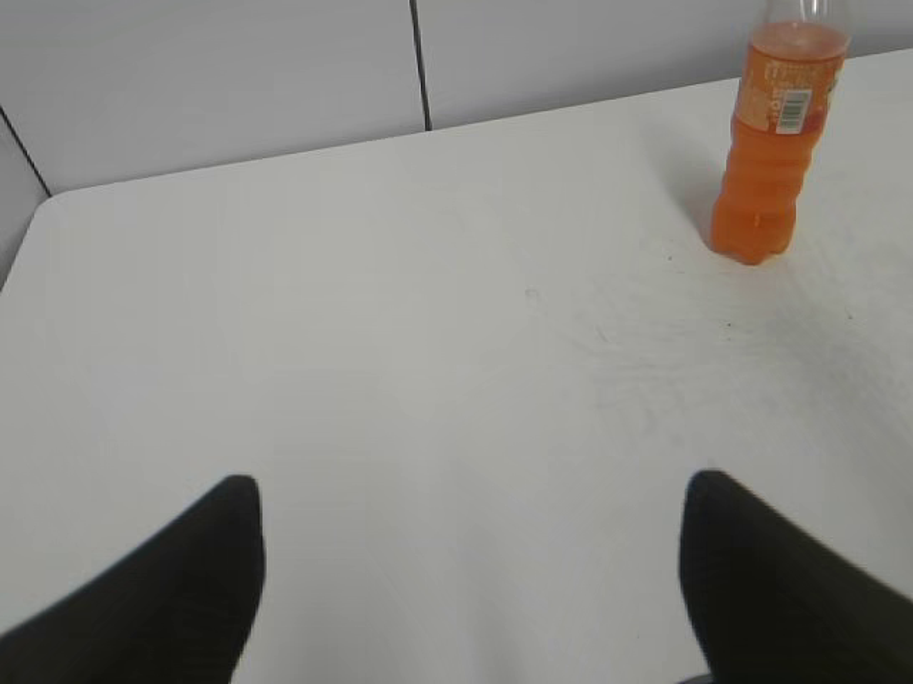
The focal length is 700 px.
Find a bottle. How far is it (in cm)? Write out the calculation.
Position in the image: (771, 158)
Endpoints: (734, 115), (817, 140)
Span in pixels = √((817 − 734)² + (140 − 115)²) = 87 px
Actual span ≈ 5.7 cm
Depth = focal length × actual span / span in pixels = 700 × 5.7 / 87 = 45.9 cm
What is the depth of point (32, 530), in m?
0.418
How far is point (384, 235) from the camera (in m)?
0.604
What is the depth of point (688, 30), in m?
0.744
